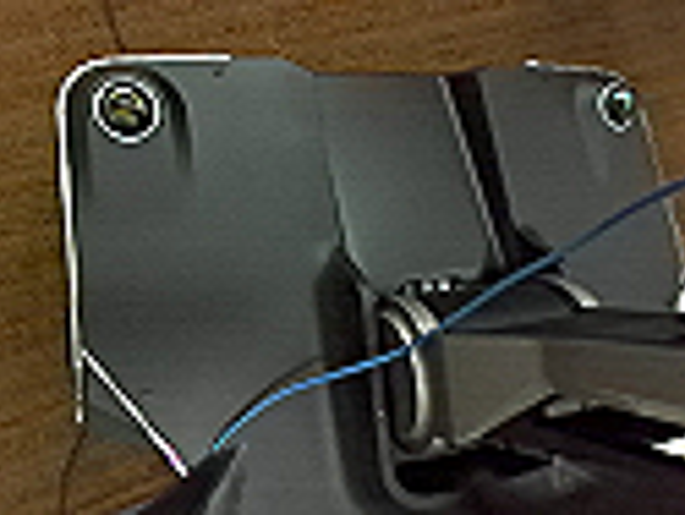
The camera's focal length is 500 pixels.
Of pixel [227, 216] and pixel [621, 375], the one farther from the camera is pixel [227, 216].
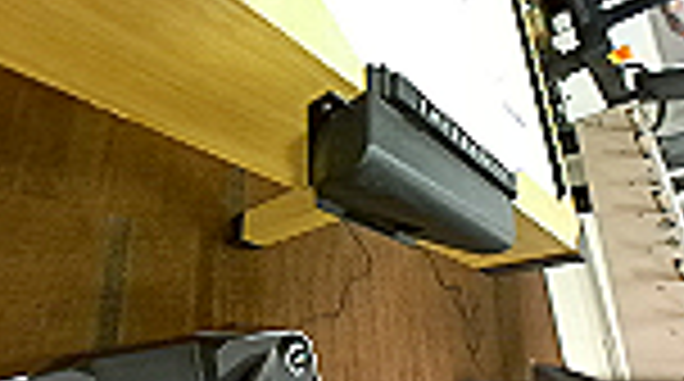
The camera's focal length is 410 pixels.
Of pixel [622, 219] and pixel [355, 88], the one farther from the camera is pixel [622, 219].
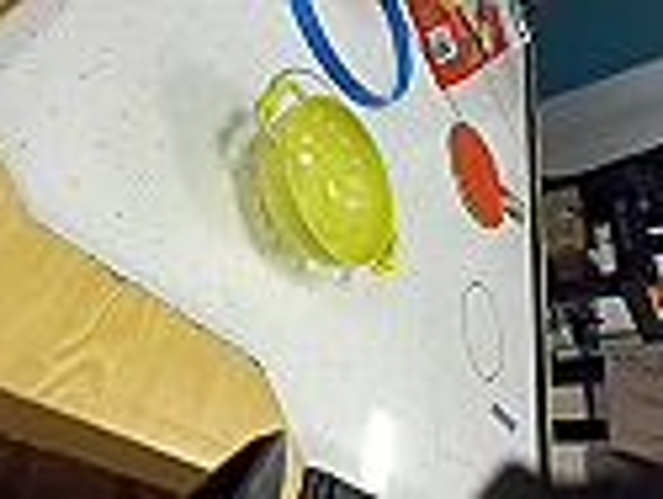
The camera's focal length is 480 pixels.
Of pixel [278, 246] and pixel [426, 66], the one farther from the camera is pixel [426, 66].
